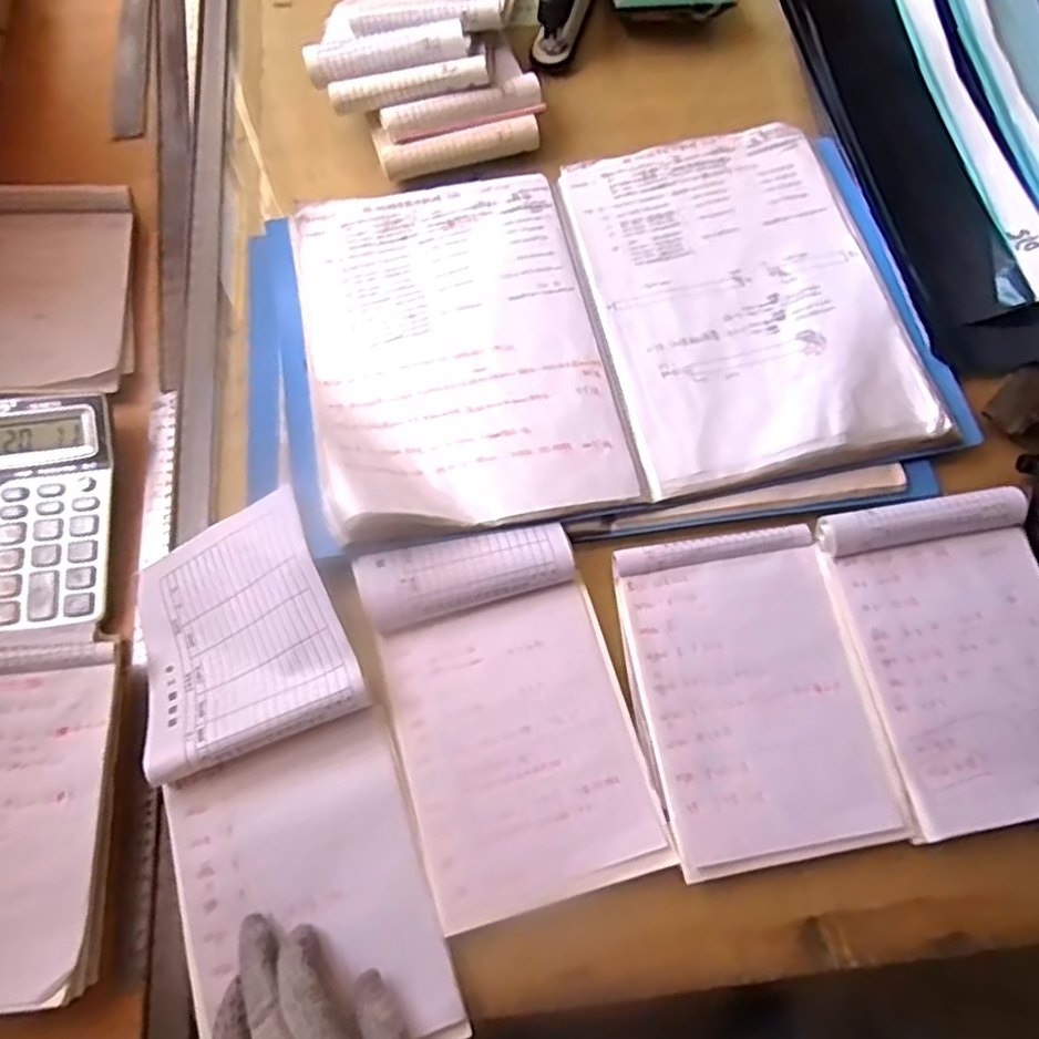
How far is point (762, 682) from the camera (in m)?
0.454
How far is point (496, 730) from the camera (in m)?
0.445
